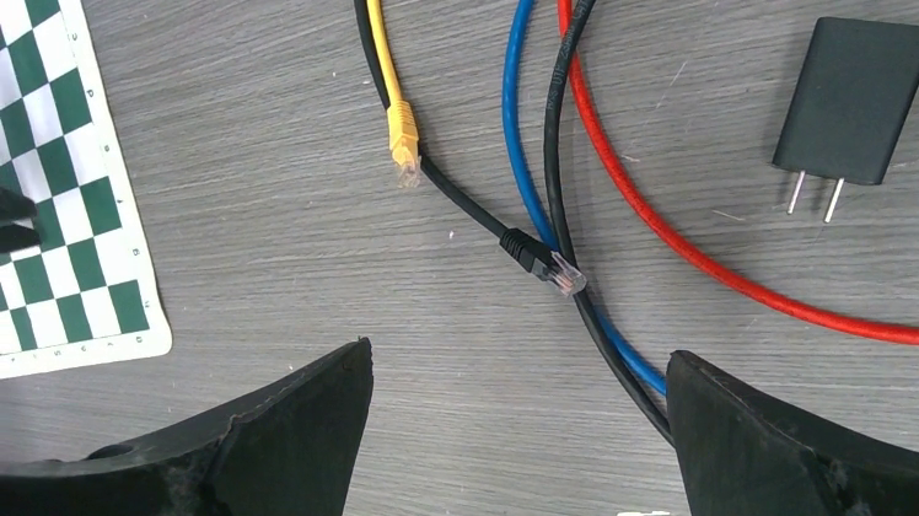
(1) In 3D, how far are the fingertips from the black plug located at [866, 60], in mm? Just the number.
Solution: 147
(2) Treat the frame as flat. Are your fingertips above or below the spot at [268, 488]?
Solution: above
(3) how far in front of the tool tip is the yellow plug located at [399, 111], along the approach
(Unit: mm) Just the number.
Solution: 145
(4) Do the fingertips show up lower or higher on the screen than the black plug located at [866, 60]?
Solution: lower
